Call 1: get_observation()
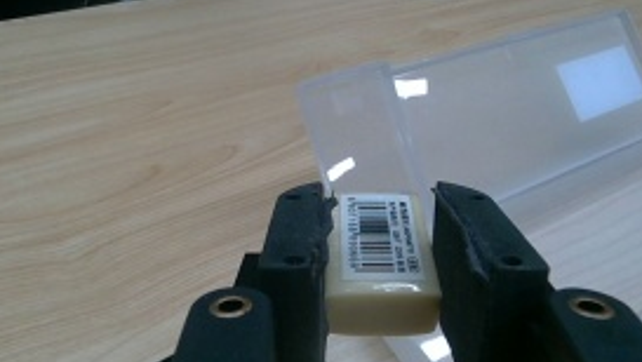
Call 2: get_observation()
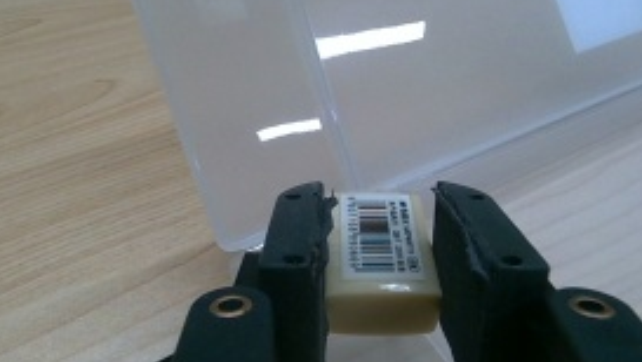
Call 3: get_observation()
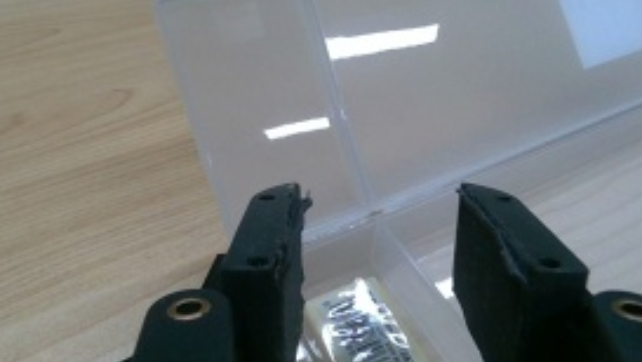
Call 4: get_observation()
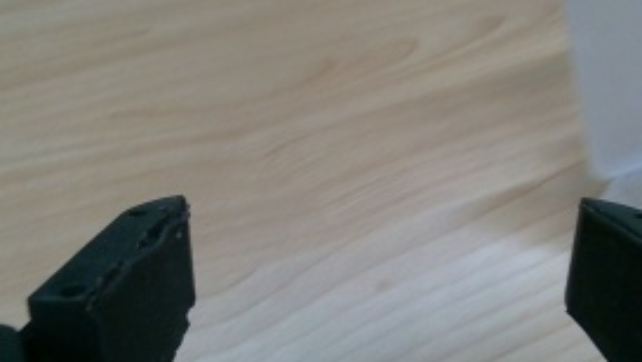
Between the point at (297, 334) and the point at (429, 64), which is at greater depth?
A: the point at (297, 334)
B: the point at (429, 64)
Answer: B: the point at (429, 64)
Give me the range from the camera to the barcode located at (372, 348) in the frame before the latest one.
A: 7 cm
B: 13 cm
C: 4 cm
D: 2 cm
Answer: B: 13 cm
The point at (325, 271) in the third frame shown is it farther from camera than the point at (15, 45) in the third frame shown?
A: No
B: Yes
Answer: A: No
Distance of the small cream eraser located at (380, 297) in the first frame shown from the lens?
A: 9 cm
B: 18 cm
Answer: A: 9 cm
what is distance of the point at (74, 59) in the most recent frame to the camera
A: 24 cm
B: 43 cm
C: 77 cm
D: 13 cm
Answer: A: 24 cm
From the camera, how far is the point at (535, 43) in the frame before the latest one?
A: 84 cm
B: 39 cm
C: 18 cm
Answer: C: 18 cm
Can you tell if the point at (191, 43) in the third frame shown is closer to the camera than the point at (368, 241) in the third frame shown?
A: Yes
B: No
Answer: A: Yes
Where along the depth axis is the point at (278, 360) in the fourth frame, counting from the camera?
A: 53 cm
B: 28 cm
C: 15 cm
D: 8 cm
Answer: C: 15 cm
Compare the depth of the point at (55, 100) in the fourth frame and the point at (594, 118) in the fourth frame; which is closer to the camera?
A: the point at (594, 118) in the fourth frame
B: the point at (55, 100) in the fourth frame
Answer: A: the point at (594, 118) in the fourth frame
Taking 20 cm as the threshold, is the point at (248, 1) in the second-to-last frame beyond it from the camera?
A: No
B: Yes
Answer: A: No
